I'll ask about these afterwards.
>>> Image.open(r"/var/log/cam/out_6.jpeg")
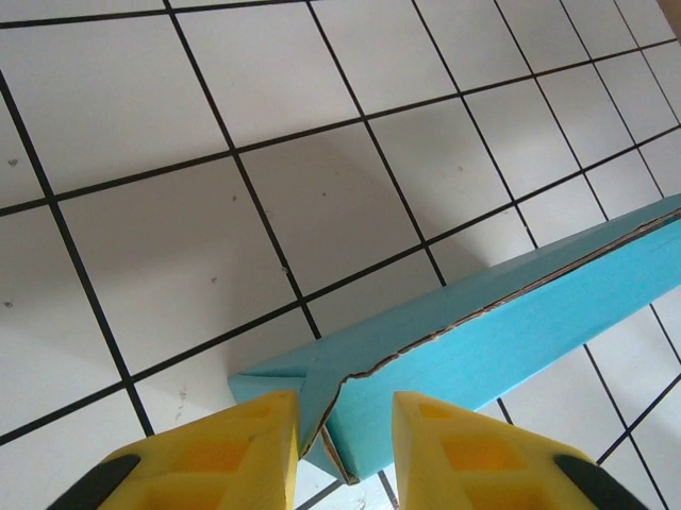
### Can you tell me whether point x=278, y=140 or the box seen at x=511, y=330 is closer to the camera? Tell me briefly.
Looks like the box seen at x=511, y=330.

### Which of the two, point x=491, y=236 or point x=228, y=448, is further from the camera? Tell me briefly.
Point x=491, y=236 lies farther out.

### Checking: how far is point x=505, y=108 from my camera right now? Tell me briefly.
That's 364 millimeters.

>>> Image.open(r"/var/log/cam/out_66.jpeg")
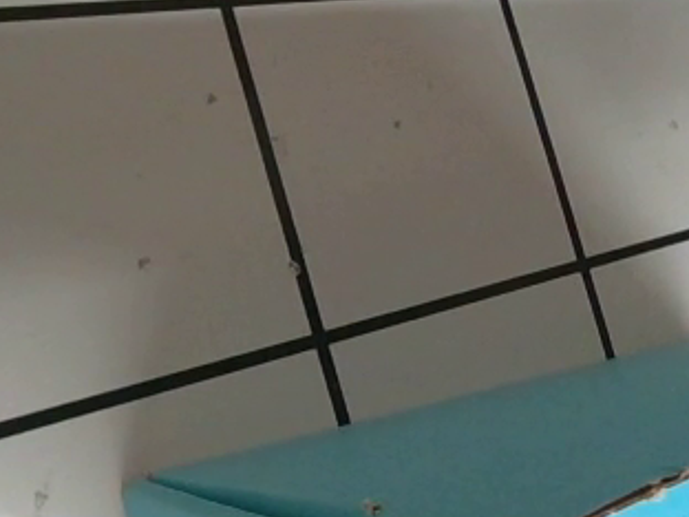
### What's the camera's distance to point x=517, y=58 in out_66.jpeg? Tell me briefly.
Maybe 296 millimeters.

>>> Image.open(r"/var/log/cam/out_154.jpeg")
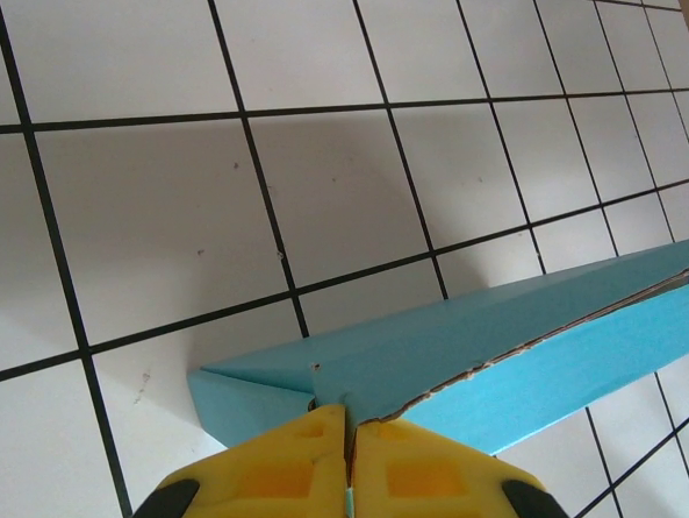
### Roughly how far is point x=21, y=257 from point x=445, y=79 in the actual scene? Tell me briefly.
I'd say 283 millimeters.

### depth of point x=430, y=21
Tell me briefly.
Around 335 millimeters.

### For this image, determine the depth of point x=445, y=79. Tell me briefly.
I'd say 332 millimeters.

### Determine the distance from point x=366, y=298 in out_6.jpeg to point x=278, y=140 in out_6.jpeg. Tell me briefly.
It comes to 116 millimeters.

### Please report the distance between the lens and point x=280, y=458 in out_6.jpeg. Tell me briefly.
Roughly 68 millimeters.

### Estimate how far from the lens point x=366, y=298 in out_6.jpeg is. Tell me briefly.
That's 267 millimeters.

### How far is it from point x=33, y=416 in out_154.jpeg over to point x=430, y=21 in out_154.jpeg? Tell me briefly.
~338 millimeters

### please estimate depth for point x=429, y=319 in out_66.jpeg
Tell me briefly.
261 millimeters.

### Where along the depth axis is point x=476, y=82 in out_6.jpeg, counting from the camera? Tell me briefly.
Maybe 357 millimeters.

